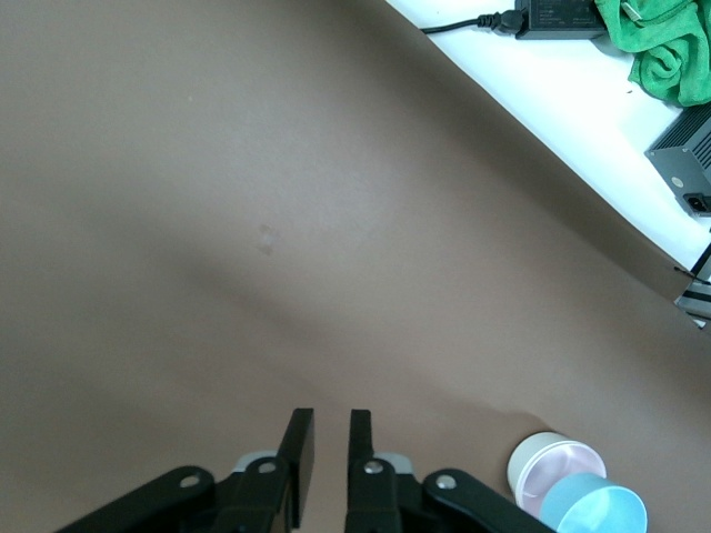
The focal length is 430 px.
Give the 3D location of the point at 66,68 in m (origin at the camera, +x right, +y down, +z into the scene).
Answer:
(-0.282, -0.196, 0.411)

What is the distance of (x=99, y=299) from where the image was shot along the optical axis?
1.484 ft

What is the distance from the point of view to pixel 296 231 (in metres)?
0.478

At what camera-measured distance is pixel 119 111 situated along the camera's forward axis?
0.427 meters

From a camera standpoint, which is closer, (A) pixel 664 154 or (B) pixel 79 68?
(B) pixel 79 68

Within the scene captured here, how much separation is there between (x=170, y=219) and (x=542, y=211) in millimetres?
426

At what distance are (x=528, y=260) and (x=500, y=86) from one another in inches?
8.20

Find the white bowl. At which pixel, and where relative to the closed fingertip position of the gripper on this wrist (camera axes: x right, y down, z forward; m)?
(532, 458), offset (0.226, 0.170, 0.367)

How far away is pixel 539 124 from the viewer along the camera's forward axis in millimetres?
508

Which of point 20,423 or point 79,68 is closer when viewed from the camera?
point 79,68

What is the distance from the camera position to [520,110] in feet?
1.645

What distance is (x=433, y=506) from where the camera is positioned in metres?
0.106

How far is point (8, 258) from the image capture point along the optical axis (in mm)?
430

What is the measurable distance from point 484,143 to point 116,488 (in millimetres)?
577

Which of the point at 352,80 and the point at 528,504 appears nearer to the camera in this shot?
the point at 352,80

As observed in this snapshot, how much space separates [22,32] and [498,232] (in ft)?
1.719

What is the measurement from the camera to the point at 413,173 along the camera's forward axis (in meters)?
0.486

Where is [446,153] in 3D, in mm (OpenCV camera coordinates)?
(99, -133, 487)
